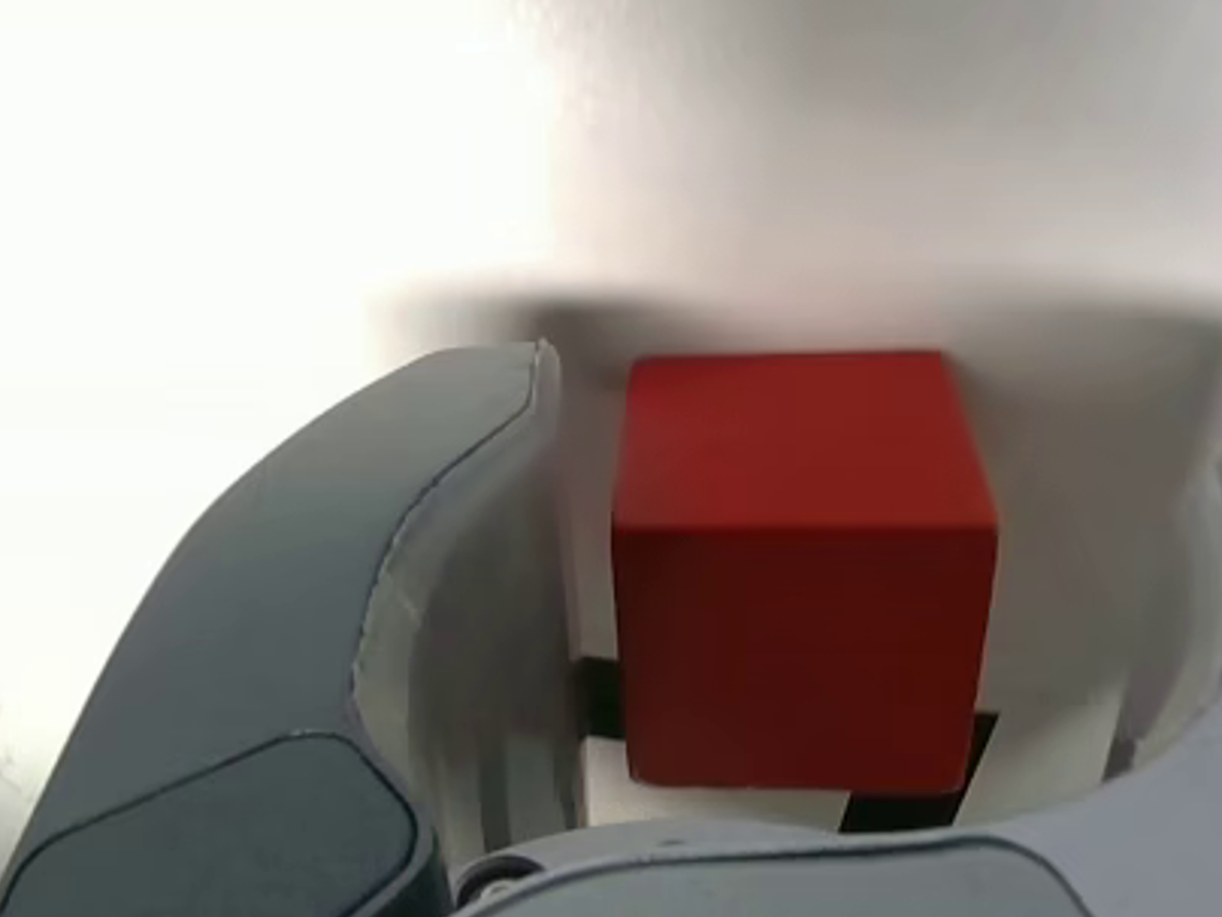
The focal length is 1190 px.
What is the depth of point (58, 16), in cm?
14.3
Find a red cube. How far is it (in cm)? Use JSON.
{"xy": [806, 522], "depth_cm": 12.0}
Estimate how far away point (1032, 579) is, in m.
0.170
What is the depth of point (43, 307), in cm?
16.6
